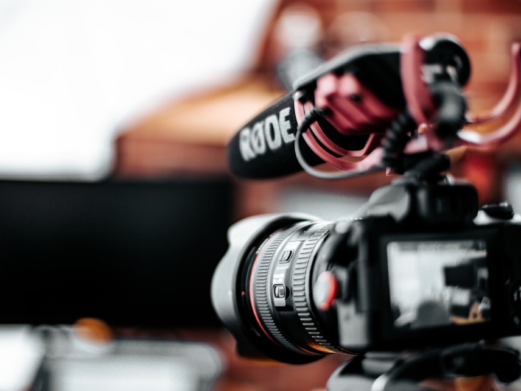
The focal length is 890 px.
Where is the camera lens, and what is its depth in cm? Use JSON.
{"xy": [288, 290], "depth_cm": 63.6}
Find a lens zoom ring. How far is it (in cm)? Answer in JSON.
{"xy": [302, 290], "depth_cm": 61.5}
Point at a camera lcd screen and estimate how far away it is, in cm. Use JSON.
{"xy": [438, 283], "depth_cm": 54.6}
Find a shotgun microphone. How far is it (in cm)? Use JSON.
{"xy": [375, 112], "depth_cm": 54.0}
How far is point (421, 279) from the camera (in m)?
0.542
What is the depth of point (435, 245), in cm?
54.6
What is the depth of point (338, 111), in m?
0.560
